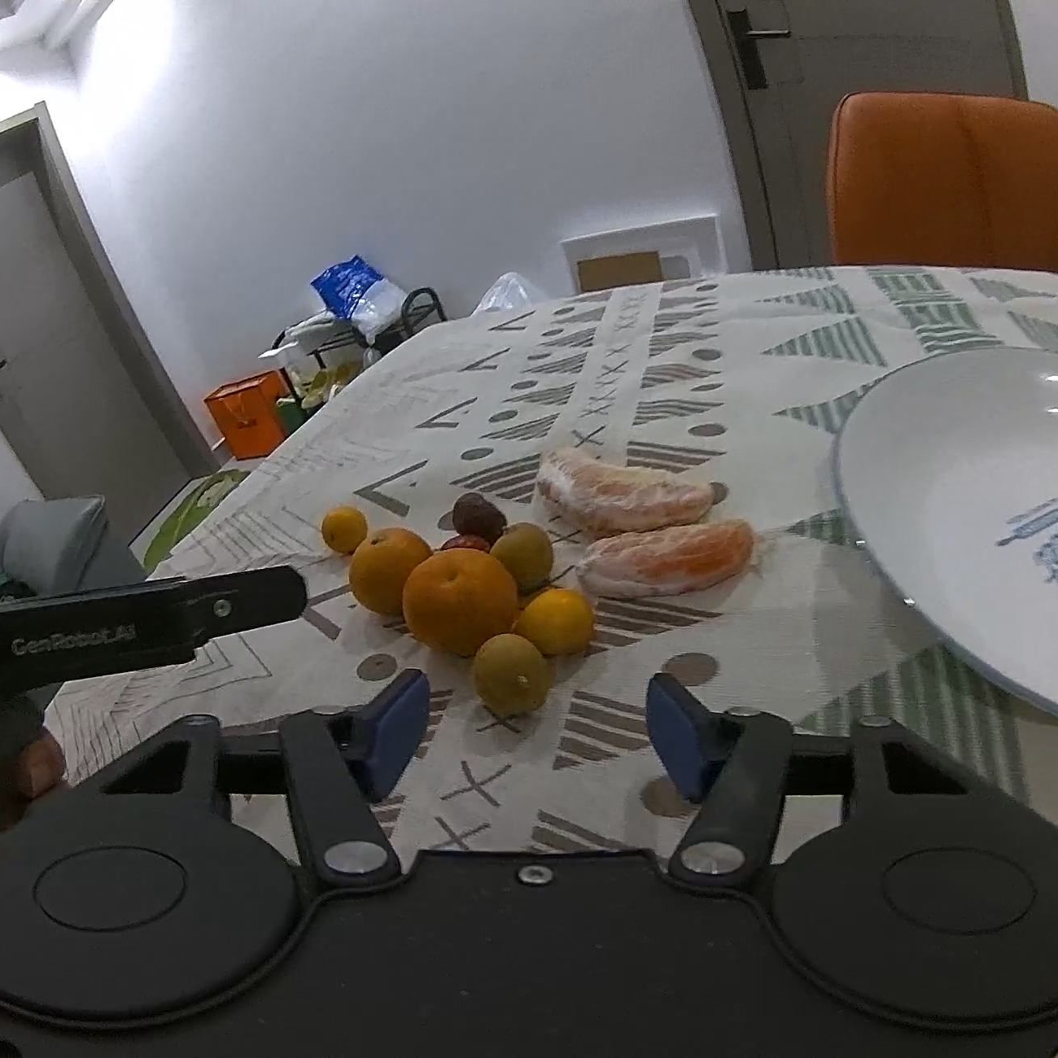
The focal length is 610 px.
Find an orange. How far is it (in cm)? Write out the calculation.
Position in the image: (461, 596)
Endpoints: (411, 631), (506, 570)
Size in the image = sqrt((506 - 411)**2 + (631 - 570)**2) = 113 px
Real size ~ 4.3 cm
Distance from the camera = focal length * real size / size in the image = 610 * 4.3 / 113 = 23.2 cm
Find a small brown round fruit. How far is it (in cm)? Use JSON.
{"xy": [475, 516], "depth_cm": 27.0}
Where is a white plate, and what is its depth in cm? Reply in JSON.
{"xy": [1004, 483], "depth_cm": 19.9}
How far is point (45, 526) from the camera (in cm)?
121.1
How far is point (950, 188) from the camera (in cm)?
51.0
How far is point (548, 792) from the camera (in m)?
0.175
